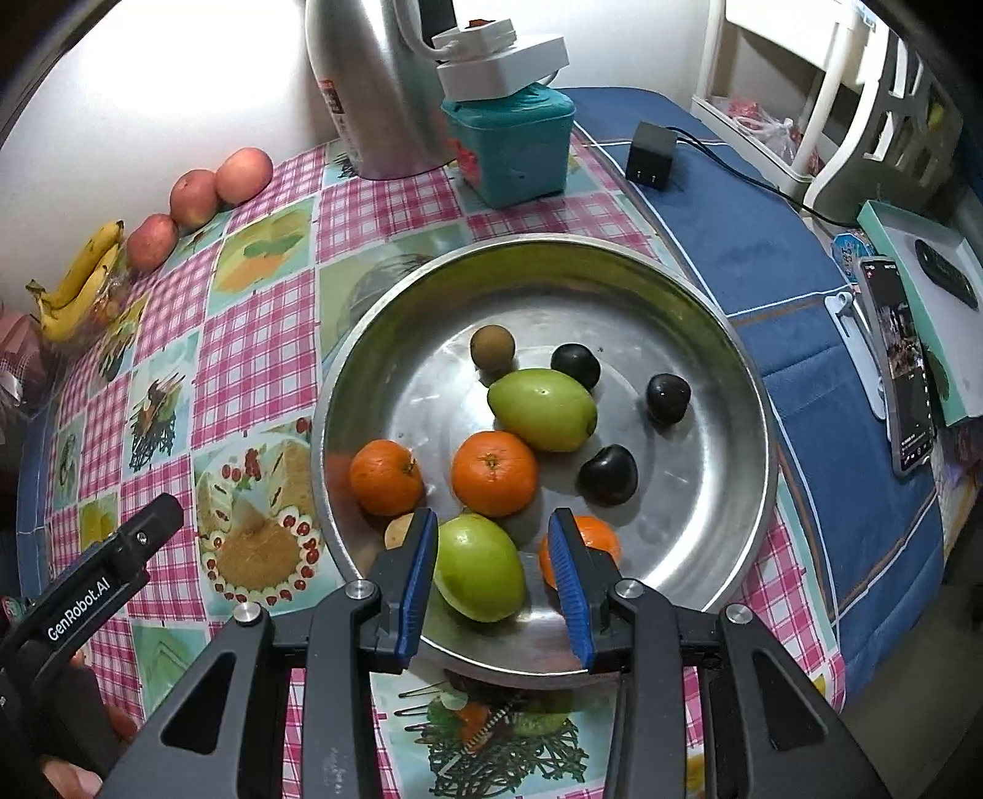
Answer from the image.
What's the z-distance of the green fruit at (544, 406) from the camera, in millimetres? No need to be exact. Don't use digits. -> One hundred sixty-four millimetres.
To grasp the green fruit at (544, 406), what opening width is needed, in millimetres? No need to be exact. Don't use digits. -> Forty-nine millimetres.
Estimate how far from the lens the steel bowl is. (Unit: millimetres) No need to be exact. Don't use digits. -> Two hundred eleven millimetres.
